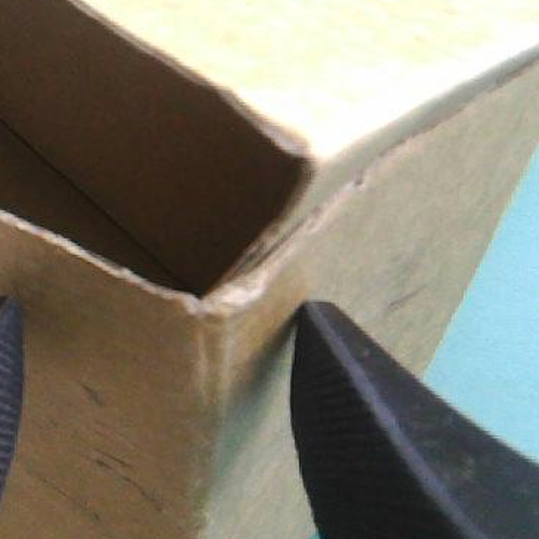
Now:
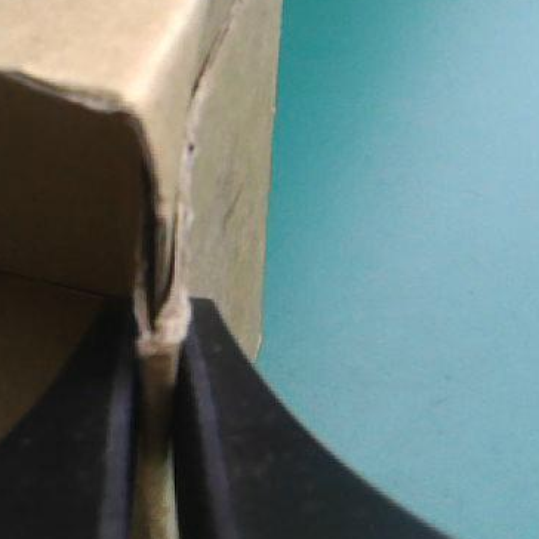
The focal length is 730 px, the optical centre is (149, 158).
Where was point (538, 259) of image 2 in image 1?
out of view
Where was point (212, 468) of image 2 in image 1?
on the gripper
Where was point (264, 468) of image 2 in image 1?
on the gripper
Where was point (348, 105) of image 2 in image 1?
hidden
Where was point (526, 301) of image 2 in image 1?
out of view
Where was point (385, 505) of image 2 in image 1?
on the gripper
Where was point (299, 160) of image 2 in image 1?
hidden
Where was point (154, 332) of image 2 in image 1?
moved
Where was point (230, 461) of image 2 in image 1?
on the gripper
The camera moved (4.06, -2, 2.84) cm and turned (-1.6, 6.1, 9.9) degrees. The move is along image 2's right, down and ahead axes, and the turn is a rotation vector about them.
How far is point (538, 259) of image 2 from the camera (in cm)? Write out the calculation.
Same point in image 1: out of view, so can't triangulate
Estimated depth ≈ 29.6 cm
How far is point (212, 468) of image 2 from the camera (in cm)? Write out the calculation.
Same point in image 1: it moves with the camera, so can't triangulate
Estimated depth ≈ 7.3 cm
